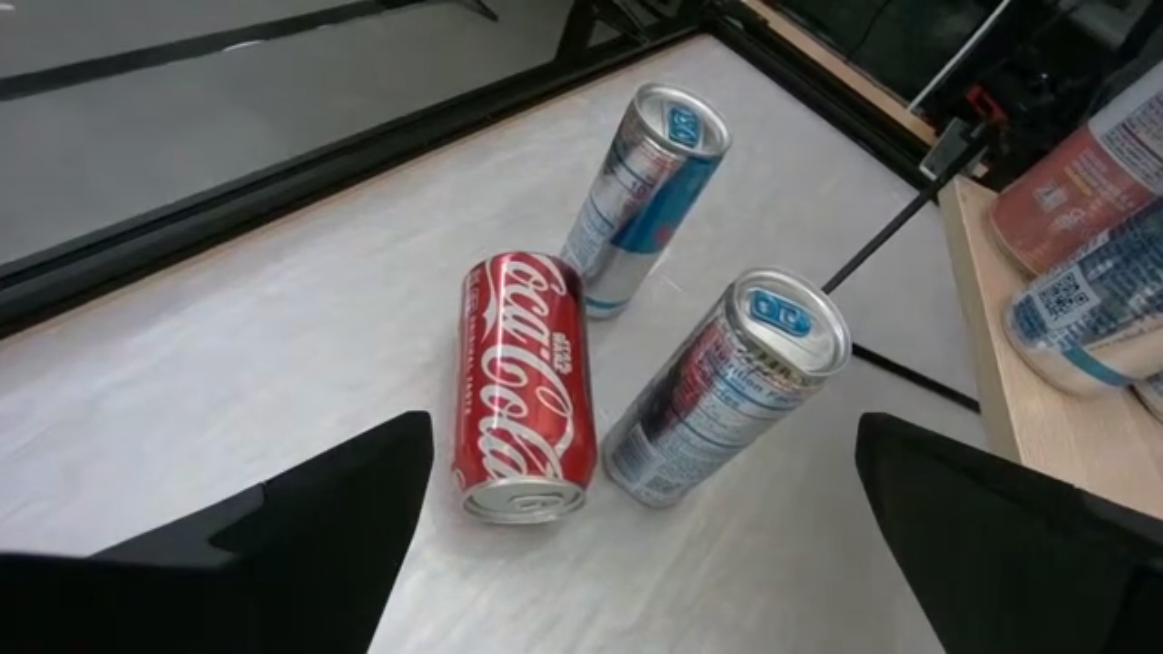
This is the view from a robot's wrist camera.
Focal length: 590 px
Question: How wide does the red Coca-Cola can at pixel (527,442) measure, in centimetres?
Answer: 6 cm

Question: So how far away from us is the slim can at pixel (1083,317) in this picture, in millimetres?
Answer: 214 mm

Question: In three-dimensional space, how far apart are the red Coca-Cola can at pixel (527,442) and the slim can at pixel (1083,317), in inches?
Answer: 8 in

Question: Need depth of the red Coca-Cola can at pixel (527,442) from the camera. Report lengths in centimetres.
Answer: 24 cm

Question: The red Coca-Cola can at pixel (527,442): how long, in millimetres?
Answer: 125 mm

